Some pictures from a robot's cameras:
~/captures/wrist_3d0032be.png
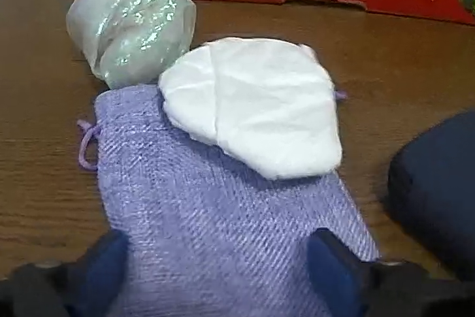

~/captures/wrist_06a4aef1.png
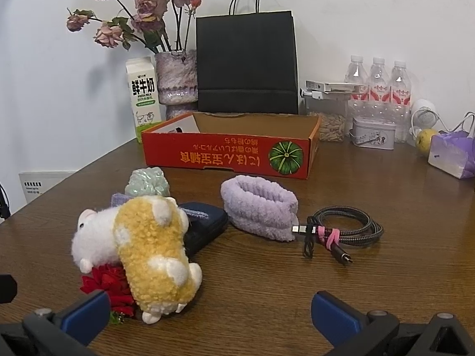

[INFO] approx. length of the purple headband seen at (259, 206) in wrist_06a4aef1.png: 9cm
